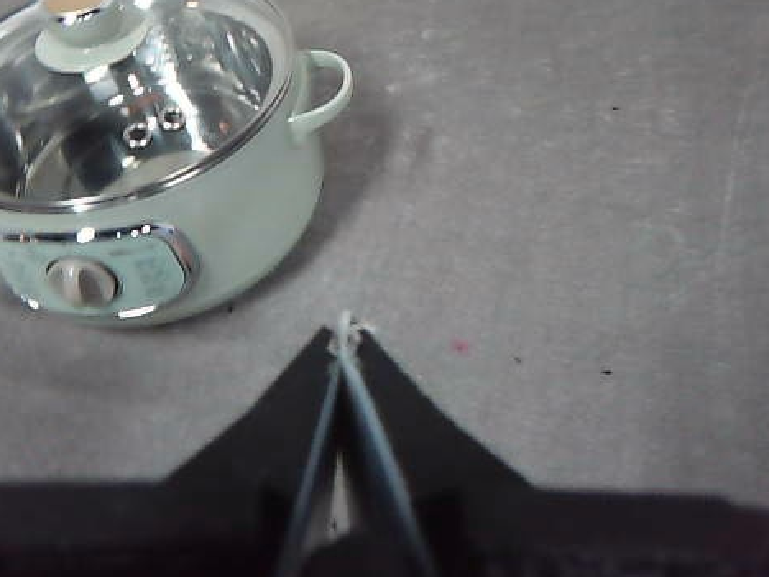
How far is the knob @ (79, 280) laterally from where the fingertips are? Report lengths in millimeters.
Something like 152 mm left.
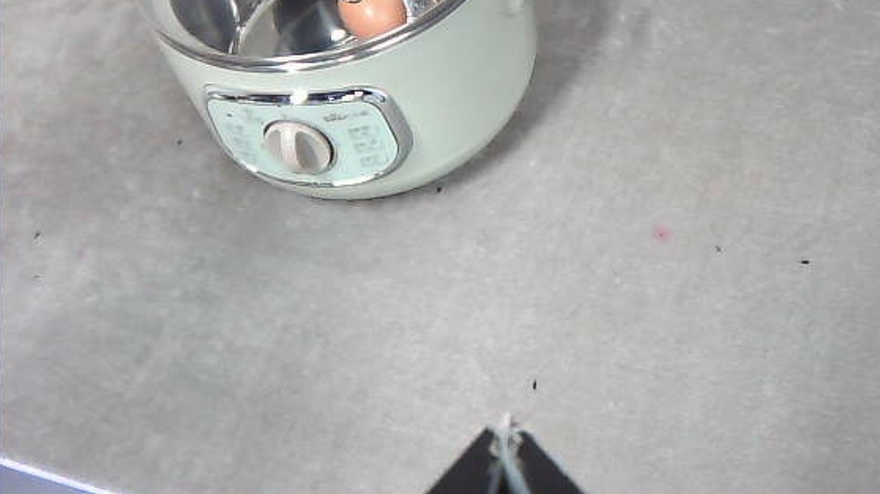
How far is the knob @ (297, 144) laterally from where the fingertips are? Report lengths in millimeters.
Something like 122 mm left.
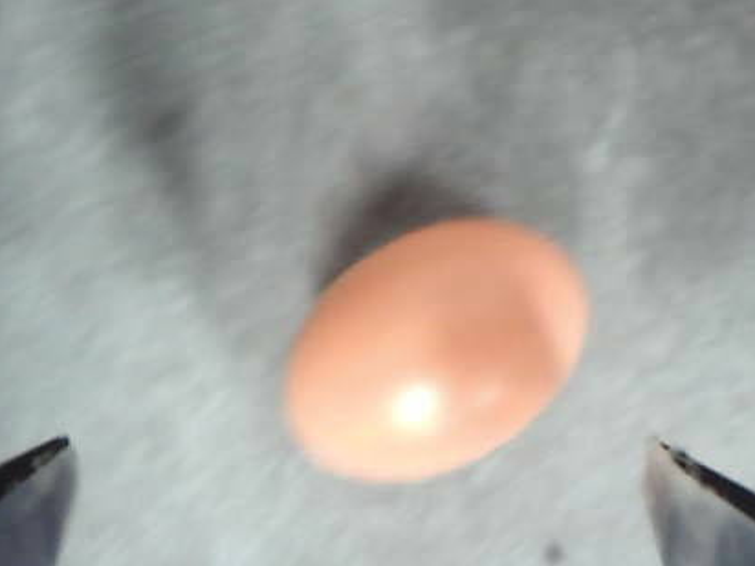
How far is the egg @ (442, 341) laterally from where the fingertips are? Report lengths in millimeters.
Something like 10 mm right.
